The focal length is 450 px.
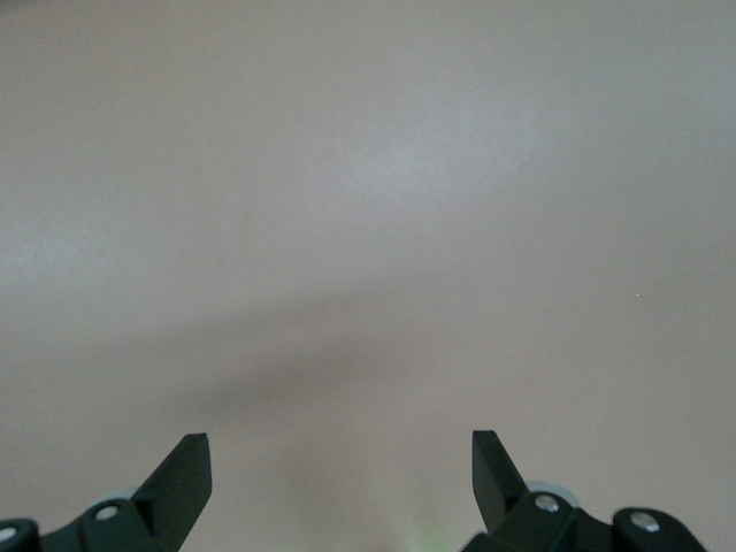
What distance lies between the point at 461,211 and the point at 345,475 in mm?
438

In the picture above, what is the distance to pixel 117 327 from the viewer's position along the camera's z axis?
659 millimetres

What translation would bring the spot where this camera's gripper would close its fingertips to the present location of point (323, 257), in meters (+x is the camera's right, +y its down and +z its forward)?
(-0.058, -0.090, 0.483)

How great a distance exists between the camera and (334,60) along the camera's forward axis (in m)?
0.611

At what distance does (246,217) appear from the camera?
0.640m

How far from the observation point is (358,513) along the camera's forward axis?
693 millimetres

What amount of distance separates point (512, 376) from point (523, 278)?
5.81 inches

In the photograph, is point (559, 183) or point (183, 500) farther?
point (559, 183)

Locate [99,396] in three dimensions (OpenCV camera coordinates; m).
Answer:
(-0.413, 0.180, 0.670)

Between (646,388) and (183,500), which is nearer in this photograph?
(183,500)

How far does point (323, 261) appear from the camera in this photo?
64.7 centimetres

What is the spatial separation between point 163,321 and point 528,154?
58.1 centimetres

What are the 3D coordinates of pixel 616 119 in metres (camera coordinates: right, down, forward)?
(0.342, -0.221, 0.613)

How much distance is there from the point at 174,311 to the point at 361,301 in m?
0.278

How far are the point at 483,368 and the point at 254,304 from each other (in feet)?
1.155

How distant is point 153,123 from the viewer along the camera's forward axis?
625mm

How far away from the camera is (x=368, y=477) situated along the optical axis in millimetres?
686

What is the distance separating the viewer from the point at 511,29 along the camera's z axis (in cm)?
60.1

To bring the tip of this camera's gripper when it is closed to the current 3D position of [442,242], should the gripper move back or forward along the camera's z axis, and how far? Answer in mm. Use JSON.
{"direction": "forward", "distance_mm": 476}

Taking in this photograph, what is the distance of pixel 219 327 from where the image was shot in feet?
2.164

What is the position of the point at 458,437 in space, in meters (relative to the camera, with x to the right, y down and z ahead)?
(0.133, 0.243, 0.675)

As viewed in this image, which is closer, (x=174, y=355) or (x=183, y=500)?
(x=183, y=500)

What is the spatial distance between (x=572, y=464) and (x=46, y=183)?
88.4 cm

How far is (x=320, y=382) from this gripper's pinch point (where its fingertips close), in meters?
0.518

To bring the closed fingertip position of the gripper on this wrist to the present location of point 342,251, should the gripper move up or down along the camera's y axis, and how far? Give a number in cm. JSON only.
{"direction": "up", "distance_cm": 9.8}
